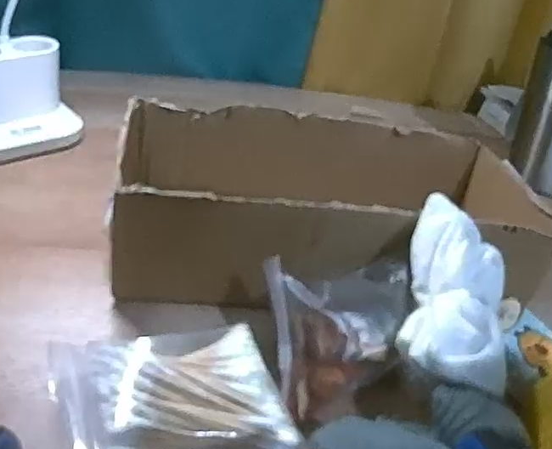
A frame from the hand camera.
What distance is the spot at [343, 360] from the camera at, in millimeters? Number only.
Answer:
220
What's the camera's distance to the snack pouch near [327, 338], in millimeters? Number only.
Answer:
220
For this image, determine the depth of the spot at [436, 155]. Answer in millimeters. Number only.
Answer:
373
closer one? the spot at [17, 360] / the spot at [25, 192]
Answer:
spot at [17, 360]
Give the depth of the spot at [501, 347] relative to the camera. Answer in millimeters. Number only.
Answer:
207
